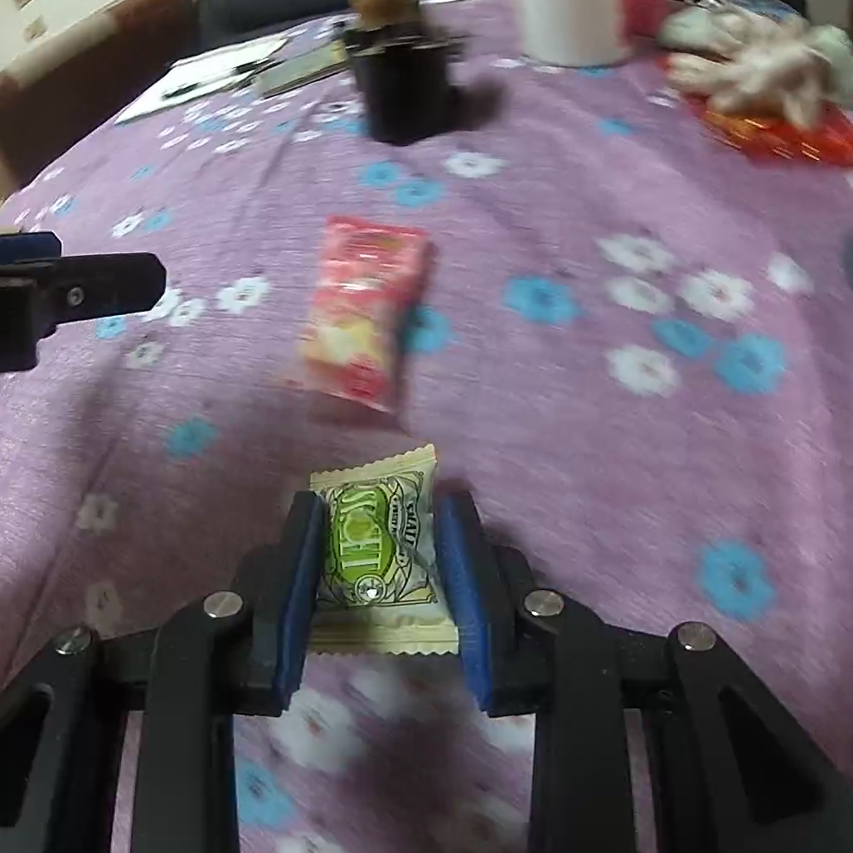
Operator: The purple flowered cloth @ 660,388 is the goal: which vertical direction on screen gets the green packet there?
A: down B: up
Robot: B
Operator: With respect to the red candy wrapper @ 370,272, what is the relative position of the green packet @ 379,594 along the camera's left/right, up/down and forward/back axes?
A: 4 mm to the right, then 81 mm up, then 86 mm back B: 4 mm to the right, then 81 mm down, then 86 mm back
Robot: B
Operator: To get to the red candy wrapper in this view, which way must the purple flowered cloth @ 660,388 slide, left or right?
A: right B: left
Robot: B
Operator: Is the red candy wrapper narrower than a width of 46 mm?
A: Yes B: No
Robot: A
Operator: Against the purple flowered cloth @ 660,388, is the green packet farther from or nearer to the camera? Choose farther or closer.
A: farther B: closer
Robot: B
